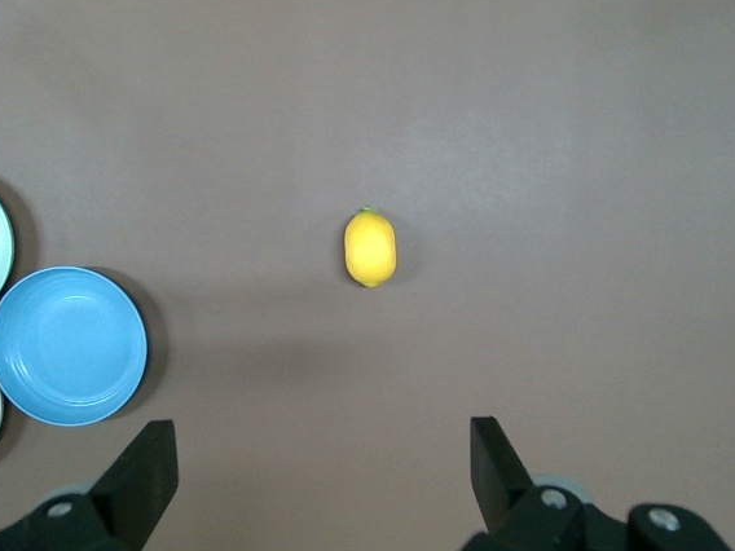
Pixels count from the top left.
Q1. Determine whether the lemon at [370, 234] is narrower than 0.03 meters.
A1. no

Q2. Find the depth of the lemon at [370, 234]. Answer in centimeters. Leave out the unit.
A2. 55.1

